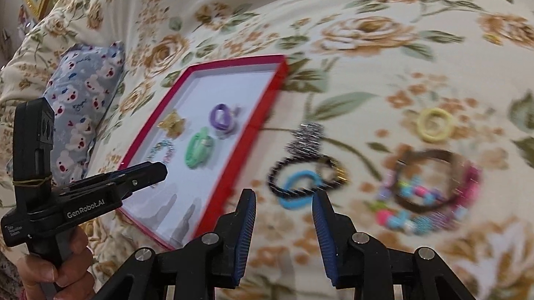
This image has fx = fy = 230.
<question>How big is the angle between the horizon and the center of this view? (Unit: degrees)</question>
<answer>49 deg.</answer>
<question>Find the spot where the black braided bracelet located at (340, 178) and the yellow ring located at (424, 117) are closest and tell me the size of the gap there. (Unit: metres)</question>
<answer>0.080m.</answer>
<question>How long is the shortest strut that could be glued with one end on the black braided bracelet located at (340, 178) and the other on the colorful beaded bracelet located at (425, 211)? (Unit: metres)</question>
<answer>0.032m.</answer>
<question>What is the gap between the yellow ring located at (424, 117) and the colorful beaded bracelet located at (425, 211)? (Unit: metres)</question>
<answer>0.010m.</answer>
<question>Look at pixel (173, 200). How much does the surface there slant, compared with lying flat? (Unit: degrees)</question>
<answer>3 deg.</answer>
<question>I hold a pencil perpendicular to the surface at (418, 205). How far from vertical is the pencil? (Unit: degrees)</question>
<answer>12 deg.</answer>
